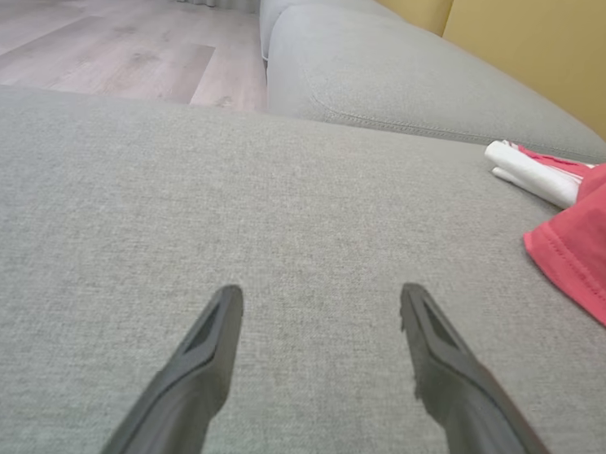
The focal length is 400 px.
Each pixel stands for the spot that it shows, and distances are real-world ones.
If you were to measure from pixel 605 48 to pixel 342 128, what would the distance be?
2.408ft

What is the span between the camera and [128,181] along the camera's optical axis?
227 millimetres

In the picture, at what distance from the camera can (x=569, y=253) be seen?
0.665ft

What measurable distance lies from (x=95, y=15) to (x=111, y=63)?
0.965m

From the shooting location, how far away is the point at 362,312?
0.556 feet

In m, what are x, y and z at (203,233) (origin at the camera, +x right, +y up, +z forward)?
(-0.048, -0.003, 0.198)

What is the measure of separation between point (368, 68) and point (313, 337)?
61.4cm

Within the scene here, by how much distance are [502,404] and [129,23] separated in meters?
2.714

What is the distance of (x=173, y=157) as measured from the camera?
0.261 metres

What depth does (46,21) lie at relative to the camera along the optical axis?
2060mm

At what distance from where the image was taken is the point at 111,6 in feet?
8.477

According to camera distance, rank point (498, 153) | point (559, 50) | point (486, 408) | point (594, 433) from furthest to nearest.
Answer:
point (559, 50)
point (498, 153)
point (594, 433)
point (486, 408)

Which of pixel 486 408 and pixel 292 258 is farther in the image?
pixel 292 258

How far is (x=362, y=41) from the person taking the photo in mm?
869

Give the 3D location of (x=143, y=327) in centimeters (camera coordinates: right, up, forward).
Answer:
(-6.0, -3.8, 14.9)

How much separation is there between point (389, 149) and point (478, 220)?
4.49 inches

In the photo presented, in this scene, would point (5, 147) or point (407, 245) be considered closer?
point (407, 245)

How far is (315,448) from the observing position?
0.122 meters

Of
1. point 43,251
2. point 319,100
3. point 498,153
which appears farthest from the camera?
point 319,100

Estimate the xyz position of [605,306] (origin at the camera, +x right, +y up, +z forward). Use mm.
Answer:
(151, -39, 187)

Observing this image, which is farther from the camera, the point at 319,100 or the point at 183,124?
the point at 319,100

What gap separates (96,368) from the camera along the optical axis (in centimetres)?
13.3

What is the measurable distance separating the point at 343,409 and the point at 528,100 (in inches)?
30.18
